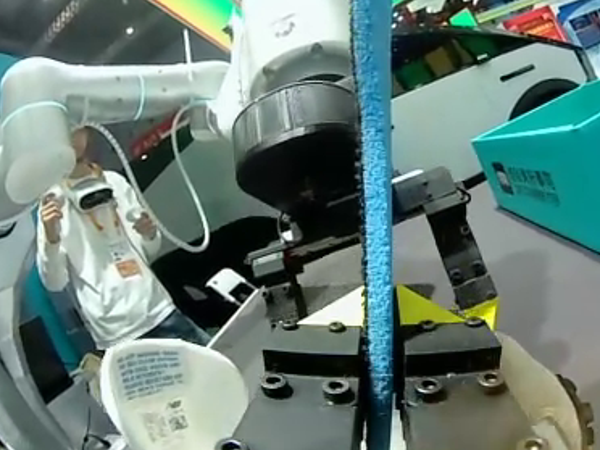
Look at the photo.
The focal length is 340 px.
What is the depth value of point (497,95) in m? Roughly is fine.
Answer:
about 2.13 meters
Is the separation between point (487,202) and the camera under 0.83 meters?
Answer:
yes
What distance separates point (466,179) from the camera in m? Roughly is fine.
Answer:
about 2.34 meters
